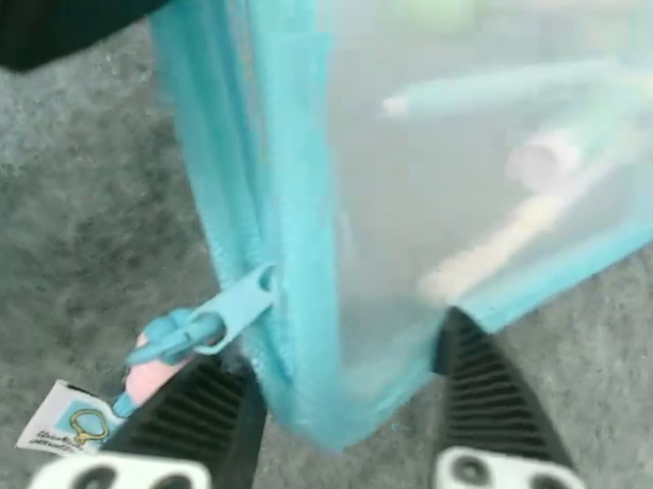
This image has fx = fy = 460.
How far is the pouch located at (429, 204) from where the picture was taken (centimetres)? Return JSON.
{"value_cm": 16.6}

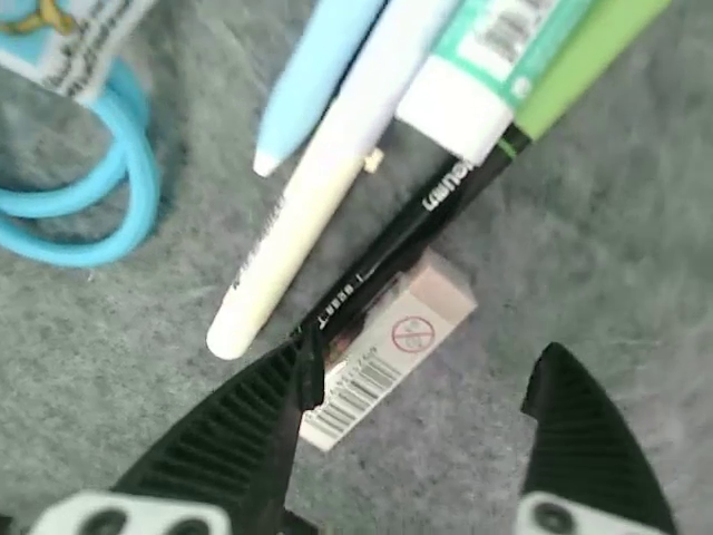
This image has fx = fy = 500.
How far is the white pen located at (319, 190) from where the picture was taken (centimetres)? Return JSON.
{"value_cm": 10.9}

